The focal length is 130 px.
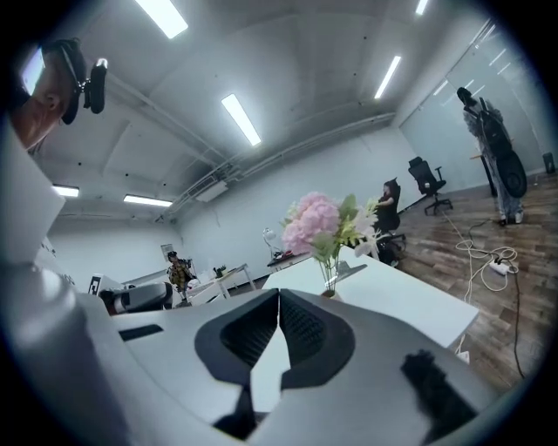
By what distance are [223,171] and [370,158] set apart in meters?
4.088

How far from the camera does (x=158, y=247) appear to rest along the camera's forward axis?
3.184 metres

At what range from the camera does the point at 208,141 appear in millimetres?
2500

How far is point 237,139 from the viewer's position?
113.29 inches

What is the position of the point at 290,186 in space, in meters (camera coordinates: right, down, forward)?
(0.279, -0.973, 3.458)

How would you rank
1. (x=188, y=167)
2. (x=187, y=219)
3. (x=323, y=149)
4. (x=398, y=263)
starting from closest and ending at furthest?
(x=398, y=263) < (x=188, y=167) < (x=323, y=149) < (x=187, y=219)

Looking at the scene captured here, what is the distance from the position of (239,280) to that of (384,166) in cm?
534.2

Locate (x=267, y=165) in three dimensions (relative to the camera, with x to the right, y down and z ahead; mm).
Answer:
(-338, -1491, 3212)

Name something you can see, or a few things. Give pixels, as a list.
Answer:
- flowers (320, 221)
- vase (330, 285)

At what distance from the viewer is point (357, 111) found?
2919 mm

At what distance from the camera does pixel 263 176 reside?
360.6 cm

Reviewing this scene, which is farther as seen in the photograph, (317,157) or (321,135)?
(317,157)

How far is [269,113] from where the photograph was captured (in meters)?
2.650

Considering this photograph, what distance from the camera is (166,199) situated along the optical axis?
3.208 meters

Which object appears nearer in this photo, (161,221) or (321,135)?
(321,135)

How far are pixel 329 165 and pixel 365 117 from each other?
2.094 meters

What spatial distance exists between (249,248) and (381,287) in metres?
3.570

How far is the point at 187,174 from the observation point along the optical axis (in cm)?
295.6
